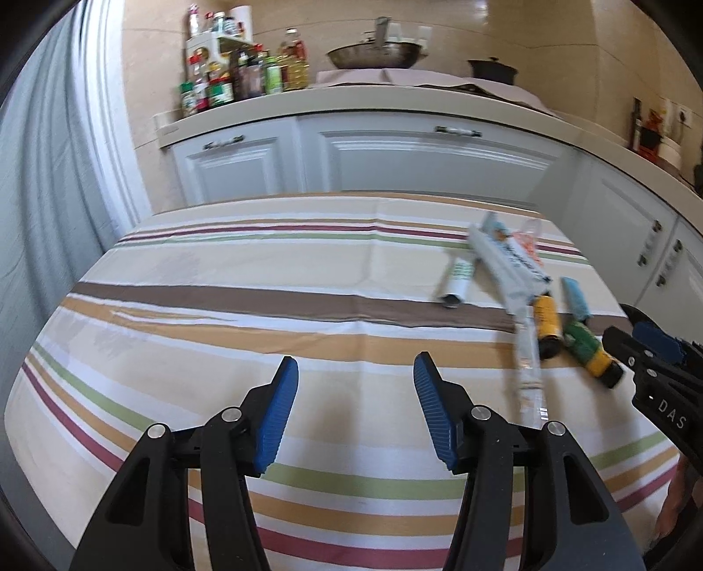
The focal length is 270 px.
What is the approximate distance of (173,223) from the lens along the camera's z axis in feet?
1.23

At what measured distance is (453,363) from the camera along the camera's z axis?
0.17 m

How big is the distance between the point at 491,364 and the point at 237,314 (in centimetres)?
20.1

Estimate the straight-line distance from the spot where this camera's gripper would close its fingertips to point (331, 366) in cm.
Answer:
4.7

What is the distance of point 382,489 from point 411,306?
0.455ft

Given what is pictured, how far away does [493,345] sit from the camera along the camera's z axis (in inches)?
7.05

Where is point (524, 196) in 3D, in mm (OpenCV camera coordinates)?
(498, -291, 644)

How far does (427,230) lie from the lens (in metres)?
0.31

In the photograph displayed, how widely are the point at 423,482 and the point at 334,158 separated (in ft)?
2.23

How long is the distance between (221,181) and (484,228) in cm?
68.2

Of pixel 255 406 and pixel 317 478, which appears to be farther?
pixel 317 478

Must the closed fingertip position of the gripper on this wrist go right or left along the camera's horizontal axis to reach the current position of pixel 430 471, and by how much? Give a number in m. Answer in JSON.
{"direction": "right", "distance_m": 0.040}

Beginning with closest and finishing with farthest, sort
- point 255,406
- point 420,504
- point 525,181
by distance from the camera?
point 255,406 < point 420,504 < point 525,181

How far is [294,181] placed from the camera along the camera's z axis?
2.151 ft

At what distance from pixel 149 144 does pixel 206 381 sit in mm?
748

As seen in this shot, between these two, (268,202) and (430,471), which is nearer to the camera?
(430,471)

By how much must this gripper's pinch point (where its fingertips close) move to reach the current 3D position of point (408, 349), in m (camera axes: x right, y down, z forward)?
(0.037, 0.003, 0.051)

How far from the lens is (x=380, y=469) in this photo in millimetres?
122

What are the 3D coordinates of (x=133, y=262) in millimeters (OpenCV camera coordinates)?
(-322, -48, 291)

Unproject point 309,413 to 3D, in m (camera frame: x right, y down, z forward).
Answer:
(-0.027, 0.071, 0.148)

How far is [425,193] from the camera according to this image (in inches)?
26.60

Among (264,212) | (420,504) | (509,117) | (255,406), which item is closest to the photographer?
(255,406)

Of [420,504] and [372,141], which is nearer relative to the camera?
[420,504]

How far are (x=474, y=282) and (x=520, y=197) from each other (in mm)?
622

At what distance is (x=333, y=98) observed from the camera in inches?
19.63

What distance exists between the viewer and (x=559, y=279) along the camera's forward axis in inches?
9.24

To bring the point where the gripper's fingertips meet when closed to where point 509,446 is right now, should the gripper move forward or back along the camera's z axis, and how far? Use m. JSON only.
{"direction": "back", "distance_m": 0.072}
